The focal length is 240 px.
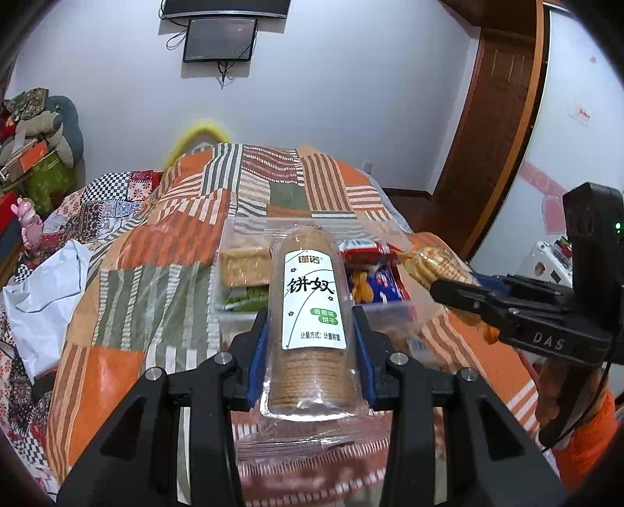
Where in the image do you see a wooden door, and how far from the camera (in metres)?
(495,117), 1.327 metres

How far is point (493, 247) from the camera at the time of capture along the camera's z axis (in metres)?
1.109

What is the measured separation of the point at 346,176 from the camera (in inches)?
28.85

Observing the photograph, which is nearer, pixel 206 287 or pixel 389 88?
pixel 206 287

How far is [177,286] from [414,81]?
2.065m

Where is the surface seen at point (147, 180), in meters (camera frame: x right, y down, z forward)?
(-0.654, -0.283, 0.750)

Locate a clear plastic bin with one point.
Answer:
(233, 317)

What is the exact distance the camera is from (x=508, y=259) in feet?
3.288

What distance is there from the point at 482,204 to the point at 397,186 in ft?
2.749

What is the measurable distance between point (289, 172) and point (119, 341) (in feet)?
2.046

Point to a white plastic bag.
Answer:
(43, 285)

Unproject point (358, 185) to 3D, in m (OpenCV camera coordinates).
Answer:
(0.143, -0.206, 0.714)

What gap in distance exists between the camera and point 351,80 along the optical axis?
1.322m

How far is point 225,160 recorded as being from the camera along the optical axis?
595 mm

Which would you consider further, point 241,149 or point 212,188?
point 241,149

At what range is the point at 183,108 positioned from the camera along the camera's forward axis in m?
1.091

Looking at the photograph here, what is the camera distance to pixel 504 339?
0.297 feet

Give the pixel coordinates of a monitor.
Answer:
(220, 39)

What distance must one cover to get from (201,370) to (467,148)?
2.375 meters

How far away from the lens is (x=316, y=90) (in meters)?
1.315

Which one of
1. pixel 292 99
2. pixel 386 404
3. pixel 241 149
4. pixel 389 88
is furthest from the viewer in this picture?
pixel 389 88
